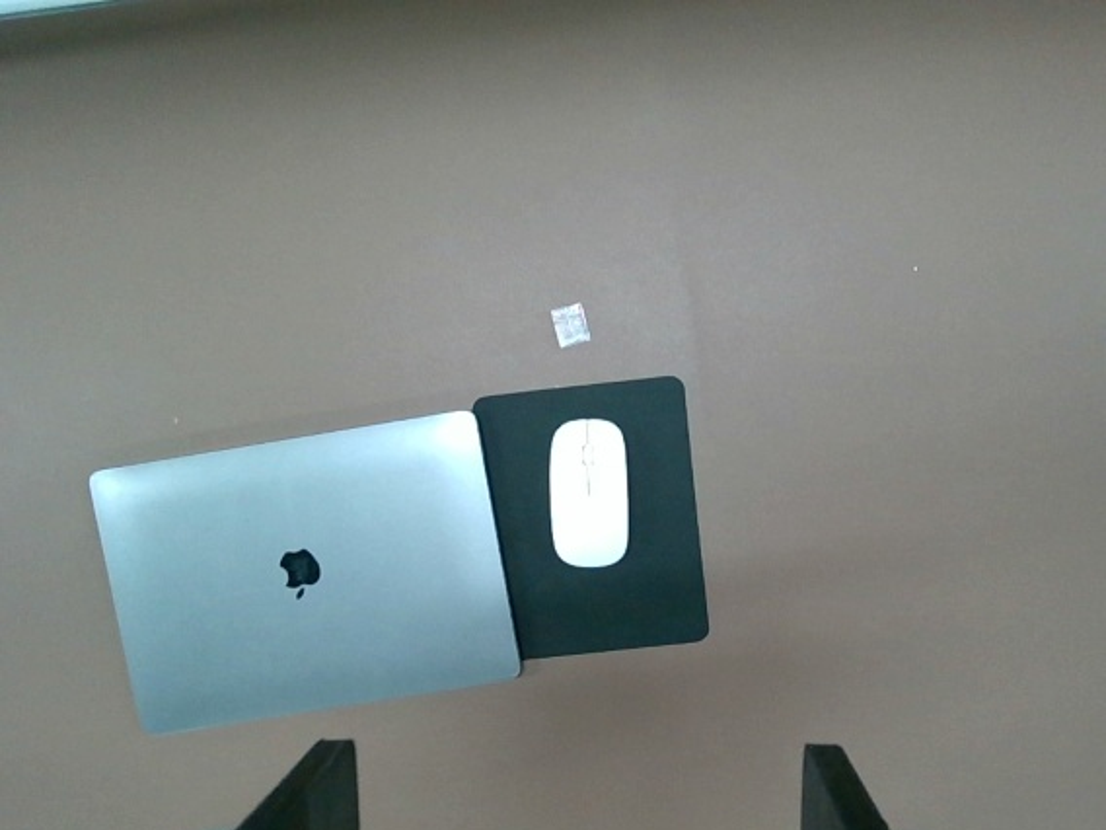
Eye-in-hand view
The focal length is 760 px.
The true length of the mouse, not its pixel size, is 11.4 cm.
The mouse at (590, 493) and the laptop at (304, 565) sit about 22.7 cm from each other.
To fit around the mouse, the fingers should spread 6.0 cm.
